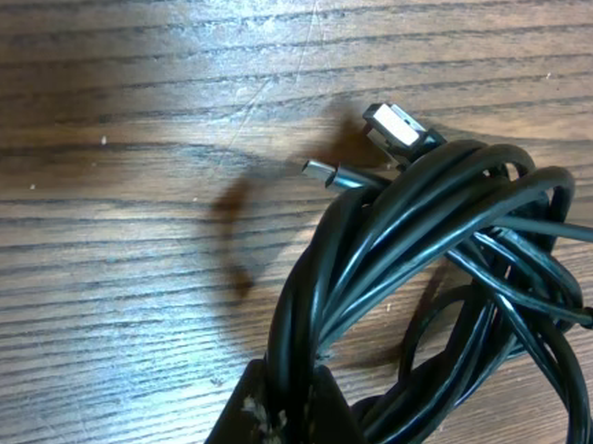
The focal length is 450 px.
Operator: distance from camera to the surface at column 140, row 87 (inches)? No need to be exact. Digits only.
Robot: 4
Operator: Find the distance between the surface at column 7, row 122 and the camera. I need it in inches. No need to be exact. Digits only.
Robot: 4
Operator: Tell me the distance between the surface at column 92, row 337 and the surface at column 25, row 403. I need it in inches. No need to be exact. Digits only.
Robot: 1
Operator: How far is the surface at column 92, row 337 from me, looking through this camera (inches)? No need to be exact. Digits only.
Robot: 5
